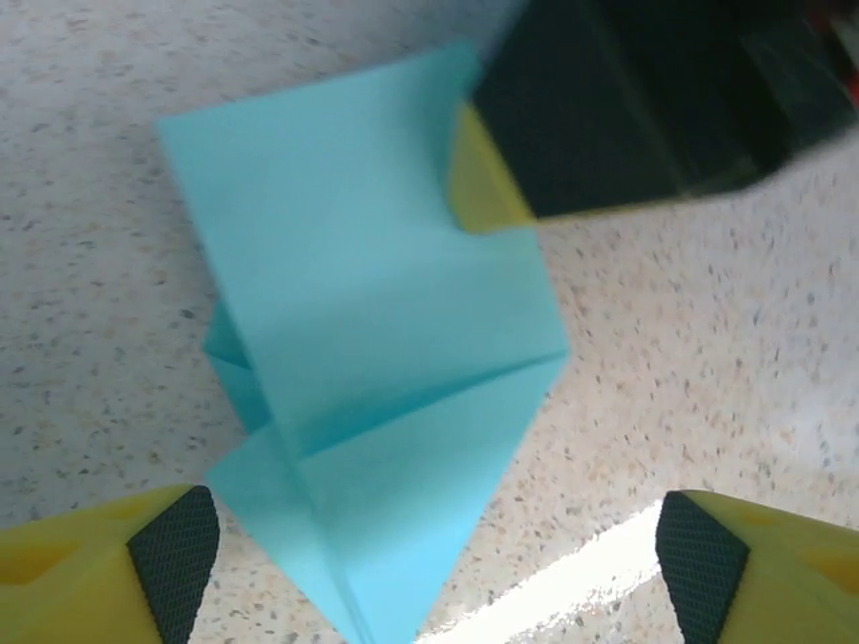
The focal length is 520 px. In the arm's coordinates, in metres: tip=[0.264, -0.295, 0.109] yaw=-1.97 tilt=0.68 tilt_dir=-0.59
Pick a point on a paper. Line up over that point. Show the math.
Paper: at (385, 345)
Spot straight below the gripper: (404, 474)
Offset right in the image: about -0.007 m
Offset up in the image: about 0.039 m
Image right, in the arm's axes = (cos(yaw), sin(yaw)) = (cos(-1.97), sin(-1.97)) = (-0.389, -0.921)
Image up, in the arm's axes = (-sin(yaw), cos(yaw)) = (0.921, -0.389)
Move = offset right * image right + offset up * image up = -0.007 * (-0.389, -0.921) + 0.039 * (0.921, -0.389) = (0.039, -0.009) m
Target = tip + move = (0.264, -0.295) + (0.039, -0.009) = (0.303, -0.304) m
Distance to move = sqrt(0.039^2 + (-0.009)^2) = 0.040 m
Lined up to begin with (within 0.02 m)? 0.040 >= 0.02, so no
